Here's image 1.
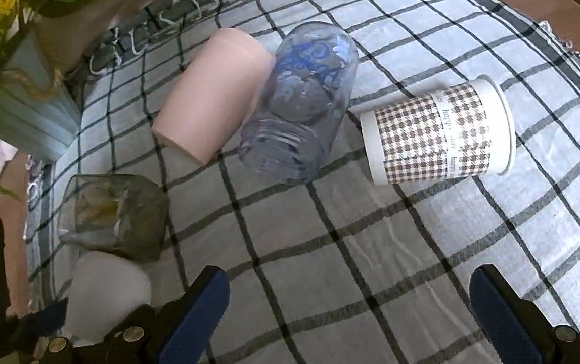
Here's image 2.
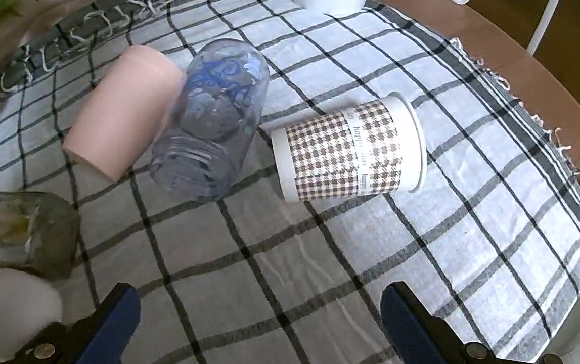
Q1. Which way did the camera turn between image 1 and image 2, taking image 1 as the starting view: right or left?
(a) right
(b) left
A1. a

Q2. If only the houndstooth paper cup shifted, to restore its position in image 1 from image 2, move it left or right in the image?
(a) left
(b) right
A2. b

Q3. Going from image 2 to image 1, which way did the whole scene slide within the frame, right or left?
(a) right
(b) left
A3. a

